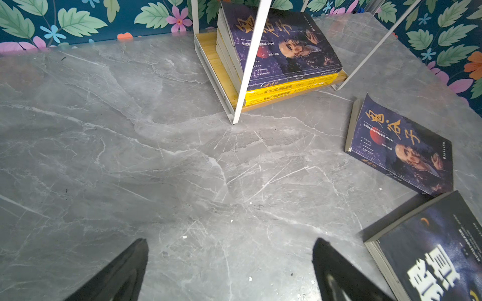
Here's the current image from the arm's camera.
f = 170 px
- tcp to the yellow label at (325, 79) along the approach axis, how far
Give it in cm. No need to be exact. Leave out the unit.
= 30
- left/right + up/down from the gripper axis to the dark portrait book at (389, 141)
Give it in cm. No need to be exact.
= right 34, down 5
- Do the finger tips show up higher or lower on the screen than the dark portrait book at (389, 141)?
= Lower
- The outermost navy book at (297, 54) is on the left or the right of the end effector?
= right
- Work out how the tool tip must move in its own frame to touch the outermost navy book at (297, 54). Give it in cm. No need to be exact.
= right 13, up 10, forward 29
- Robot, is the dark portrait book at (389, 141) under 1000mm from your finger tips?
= Yep
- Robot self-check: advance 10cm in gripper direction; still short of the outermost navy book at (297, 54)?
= Yep
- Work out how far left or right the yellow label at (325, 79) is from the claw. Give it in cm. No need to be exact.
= right 19
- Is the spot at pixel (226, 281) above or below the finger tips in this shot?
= Below
